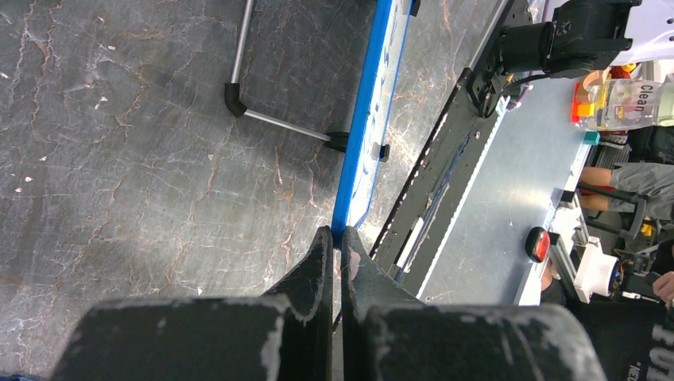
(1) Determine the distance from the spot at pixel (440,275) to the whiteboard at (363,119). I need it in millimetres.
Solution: 422 millimetres.
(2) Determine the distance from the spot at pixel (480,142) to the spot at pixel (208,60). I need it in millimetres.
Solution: 406 millimetres.
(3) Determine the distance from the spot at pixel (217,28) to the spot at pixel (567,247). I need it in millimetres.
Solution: 915 millimetres.
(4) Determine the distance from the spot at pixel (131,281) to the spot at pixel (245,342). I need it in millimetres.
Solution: 250 millimetres.
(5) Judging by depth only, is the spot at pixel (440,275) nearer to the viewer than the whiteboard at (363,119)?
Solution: No.
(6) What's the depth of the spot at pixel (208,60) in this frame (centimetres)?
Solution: 24.4 centimetres.
